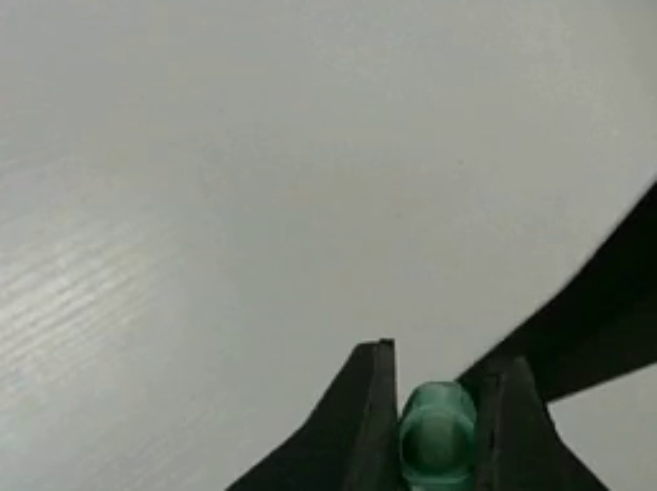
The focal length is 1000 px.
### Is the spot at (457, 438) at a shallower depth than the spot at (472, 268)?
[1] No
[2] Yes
[2] Yes

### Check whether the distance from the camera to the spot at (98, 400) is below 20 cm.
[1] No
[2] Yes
[1] No

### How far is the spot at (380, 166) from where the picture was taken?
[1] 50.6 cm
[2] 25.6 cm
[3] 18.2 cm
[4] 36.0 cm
[1] 50.6 cm

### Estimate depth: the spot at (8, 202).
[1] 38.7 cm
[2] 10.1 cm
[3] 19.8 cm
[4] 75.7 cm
[1] 38.7 cm

